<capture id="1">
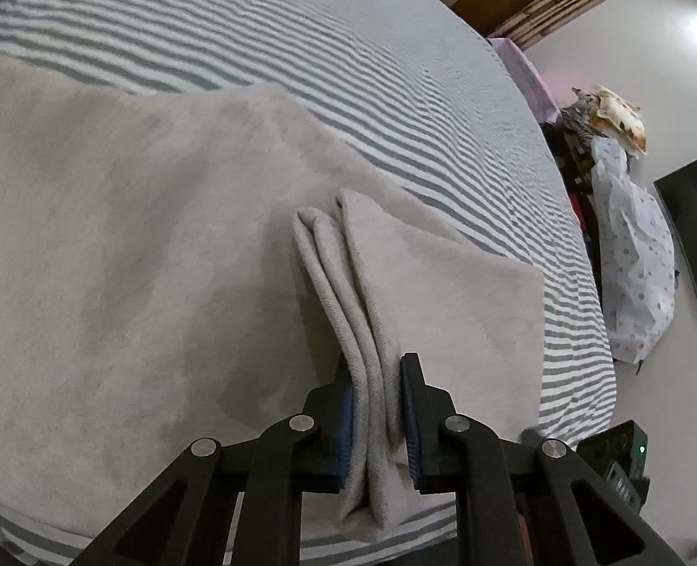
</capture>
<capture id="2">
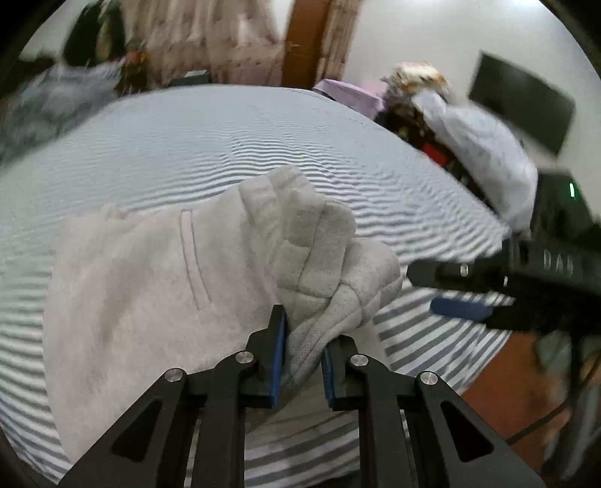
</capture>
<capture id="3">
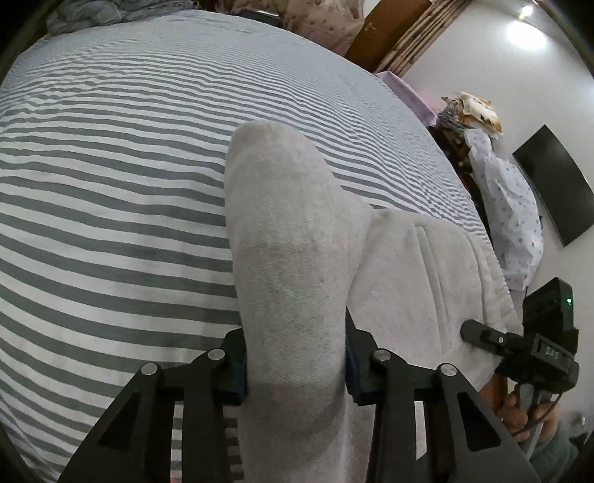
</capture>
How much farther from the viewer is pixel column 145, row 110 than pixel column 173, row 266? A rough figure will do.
0.04 metres
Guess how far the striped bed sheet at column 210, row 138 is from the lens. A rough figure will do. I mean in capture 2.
0.46 metres
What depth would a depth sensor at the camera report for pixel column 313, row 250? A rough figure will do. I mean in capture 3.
0.10 metres
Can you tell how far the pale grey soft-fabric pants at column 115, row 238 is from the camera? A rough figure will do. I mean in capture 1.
0.11 metres
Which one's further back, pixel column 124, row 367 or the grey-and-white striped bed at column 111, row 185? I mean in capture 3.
the grey-and-white striped bed at column 111, row 185
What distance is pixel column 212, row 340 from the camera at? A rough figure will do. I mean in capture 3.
0.13 metres
